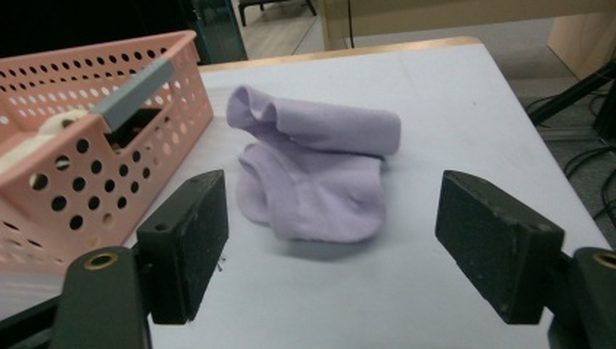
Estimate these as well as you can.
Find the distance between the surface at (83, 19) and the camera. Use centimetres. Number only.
119.8
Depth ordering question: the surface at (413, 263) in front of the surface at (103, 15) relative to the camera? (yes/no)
Yes.
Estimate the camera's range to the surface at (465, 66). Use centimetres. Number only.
31.0
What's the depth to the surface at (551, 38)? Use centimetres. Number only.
171.1
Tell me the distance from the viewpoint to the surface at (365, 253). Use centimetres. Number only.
17.2
